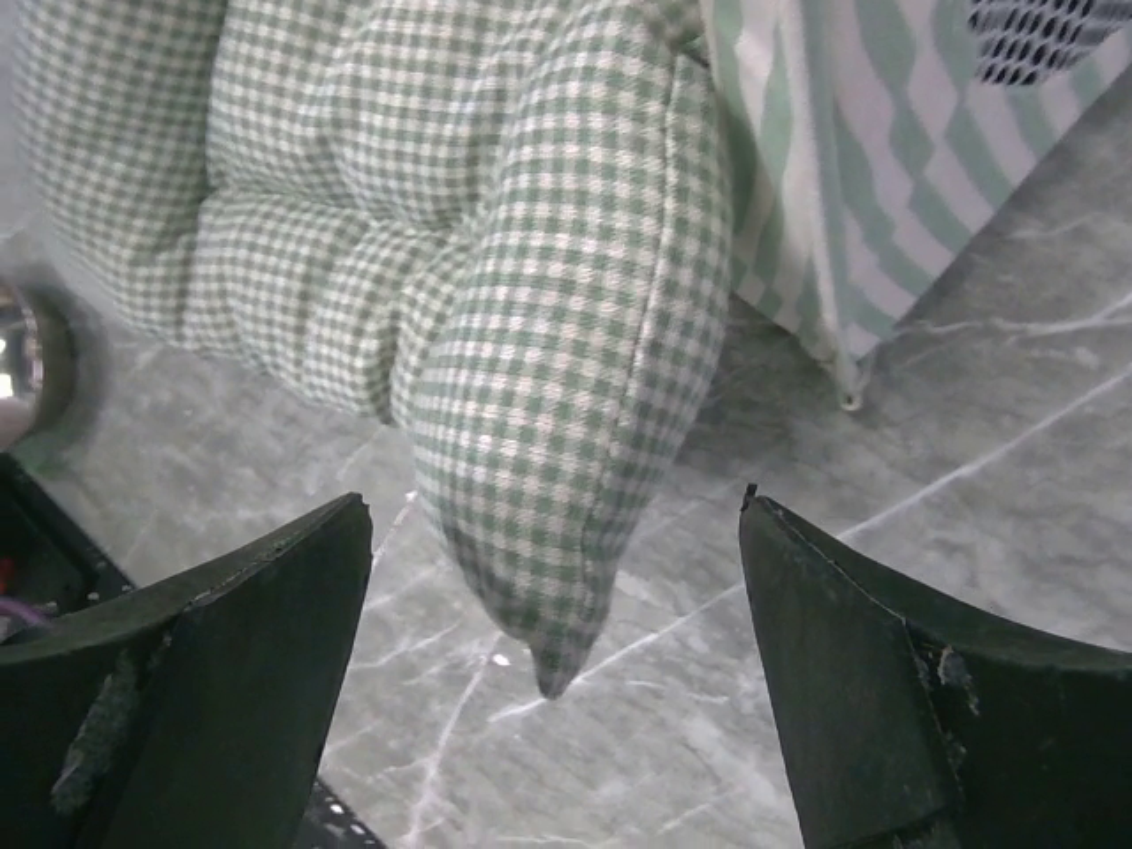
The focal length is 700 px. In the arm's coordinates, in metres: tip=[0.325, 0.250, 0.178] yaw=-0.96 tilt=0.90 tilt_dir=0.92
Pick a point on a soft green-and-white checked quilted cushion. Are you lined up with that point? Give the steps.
Soft green-and-white checked quilted cushion: pixel (446, 213)
Where the gripper would land, going straight down: (555, 506)
Gap right in the picture ≈ -0.067 m
Gap up in the picture ≈ 0.084 m
Picture right, in the arm's axes = (cos(yaw), sin(yaw)) = (cos(-0.96), sin(-0.96)) = (0.574, -0.819)
Picture up, in the arm's axes = (-sin(yaw), cos(yaw)) = (0.819, 0.574)
Move = gap right * picture right + gap up * picture up = -0.067 * (0.574, -0.819) + 0.084 * (0.819, 0.574) = (0.030, 0.103) m
Target = tip + move = (0.325, 0.250) + (0.030, 0.103) = (0.355, 0.353) m
Distance to move = sqrt(0.030^2 + 0.103^2) = 0.107 m
Lined up (within 0.02 m)? 0.107 >= 0.02, so no
